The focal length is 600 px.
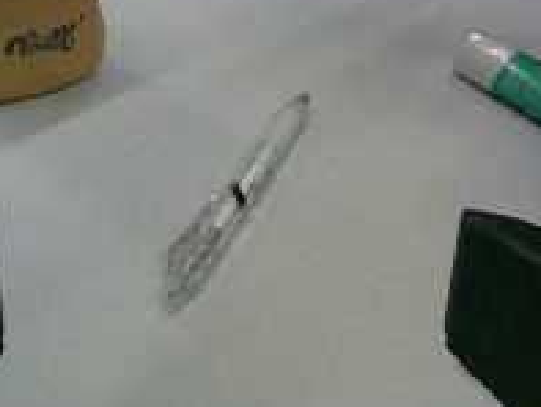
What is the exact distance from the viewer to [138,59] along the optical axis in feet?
1.03

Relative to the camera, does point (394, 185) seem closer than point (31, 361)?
No

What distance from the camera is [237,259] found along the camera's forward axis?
0.23 metres

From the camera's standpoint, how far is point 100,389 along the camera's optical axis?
0.18m

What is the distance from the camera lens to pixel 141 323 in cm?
20.4

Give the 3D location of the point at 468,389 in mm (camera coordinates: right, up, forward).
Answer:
(67, -64, 220)

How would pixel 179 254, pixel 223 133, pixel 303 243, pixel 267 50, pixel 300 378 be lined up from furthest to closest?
pixel 267 50 > pixel 223 133 > pixel 303 243 > pixel 179 254 > pixel 300 378

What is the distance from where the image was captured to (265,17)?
373 mm

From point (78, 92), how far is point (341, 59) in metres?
0.16

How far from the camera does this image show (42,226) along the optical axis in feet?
0.73

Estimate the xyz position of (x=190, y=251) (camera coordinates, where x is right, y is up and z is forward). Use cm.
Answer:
(-3.1, -1.8, 22.6)

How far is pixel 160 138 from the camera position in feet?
0.90

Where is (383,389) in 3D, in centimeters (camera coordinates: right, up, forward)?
(3.7, -6.3, 21.1)

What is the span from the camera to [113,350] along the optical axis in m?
0.19

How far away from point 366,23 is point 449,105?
0.09 m

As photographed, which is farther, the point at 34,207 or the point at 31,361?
the point at 34,207

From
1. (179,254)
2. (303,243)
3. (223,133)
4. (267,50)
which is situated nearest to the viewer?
(179,254)

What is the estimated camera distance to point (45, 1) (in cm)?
23.9

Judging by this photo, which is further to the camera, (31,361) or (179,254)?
(179,254)

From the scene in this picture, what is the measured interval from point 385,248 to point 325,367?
0.07m

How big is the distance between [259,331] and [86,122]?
129 mm

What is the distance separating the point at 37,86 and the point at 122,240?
94 mm

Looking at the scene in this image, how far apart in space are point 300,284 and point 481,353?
0.14 meters
